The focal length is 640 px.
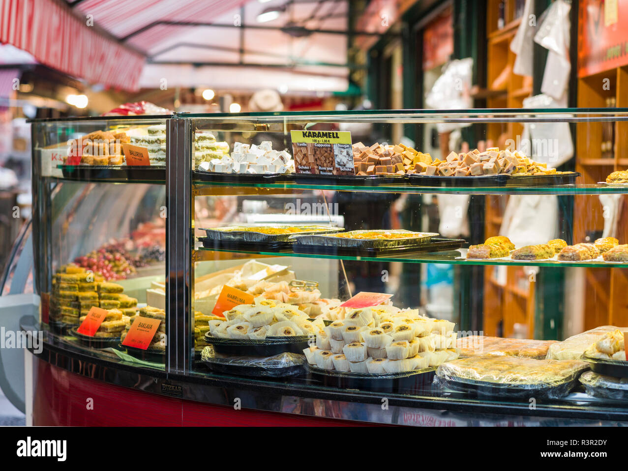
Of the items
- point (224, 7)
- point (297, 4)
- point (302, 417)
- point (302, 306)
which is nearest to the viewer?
point (302, 417)

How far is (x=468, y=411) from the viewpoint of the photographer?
2211 millimetres

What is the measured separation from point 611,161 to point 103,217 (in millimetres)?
3037

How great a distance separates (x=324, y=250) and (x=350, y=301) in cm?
48

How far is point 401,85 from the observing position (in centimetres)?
1021

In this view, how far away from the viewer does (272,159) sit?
2605mm

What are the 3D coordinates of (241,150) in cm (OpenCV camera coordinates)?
(-30, -35, 266)

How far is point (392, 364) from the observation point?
237cm

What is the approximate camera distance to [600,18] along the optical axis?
4.34 meters

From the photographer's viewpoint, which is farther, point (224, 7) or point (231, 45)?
point (231, 45)

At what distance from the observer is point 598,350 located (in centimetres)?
233

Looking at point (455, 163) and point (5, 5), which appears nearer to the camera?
point (455, 163)

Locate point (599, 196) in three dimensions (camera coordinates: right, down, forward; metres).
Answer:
(1.16, -0.16, 2.61)

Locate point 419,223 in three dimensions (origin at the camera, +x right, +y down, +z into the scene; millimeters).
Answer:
(477, -55, 2916)

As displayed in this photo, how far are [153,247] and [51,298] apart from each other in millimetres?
1382

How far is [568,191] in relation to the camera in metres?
2.36

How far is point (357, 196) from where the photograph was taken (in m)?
2.94

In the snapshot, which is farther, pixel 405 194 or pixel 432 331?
pixel 405 194

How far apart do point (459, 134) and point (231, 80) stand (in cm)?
802

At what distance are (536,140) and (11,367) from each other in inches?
116

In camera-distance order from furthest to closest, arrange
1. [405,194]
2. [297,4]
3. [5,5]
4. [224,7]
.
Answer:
[297,4] > [224,7] > [5,5] > [405,194]

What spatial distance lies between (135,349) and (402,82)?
771 cm

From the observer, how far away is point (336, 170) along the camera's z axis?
2.48 meters
